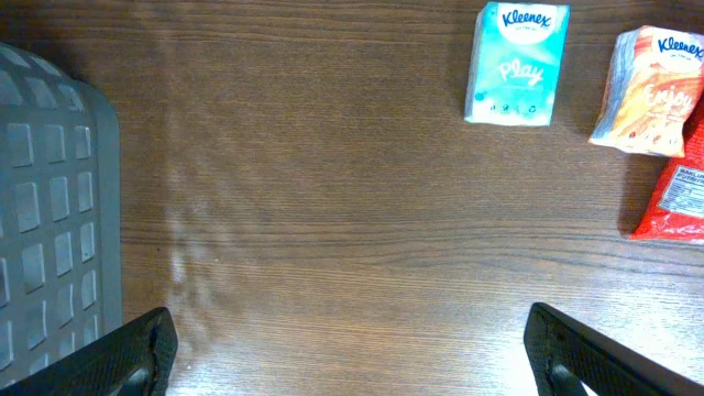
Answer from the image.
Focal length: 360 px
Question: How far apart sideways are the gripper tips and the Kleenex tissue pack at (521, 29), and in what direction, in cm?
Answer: Around 10.8 centimeters right.

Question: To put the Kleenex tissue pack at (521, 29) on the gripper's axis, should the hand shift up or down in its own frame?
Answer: Move up.

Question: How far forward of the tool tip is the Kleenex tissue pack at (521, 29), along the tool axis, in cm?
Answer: It's 18.1 centimeters.

